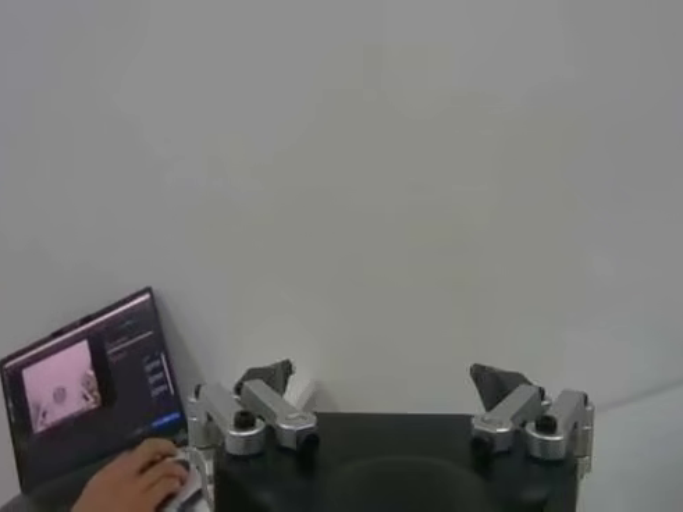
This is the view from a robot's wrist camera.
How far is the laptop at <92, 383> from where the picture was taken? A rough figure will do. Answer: roughly 80 centimeters
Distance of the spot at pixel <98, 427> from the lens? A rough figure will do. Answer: roughly 79 centimeters
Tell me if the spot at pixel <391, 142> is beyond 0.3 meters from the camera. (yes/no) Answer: yes
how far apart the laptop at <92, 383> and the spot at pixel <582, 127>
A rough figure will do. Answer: roughly 87 centimeters
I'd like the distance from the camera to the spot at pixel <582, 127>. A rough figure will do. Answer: roughly 59 centimeters
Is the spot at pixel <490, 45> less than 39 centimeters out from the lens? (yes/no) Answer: no
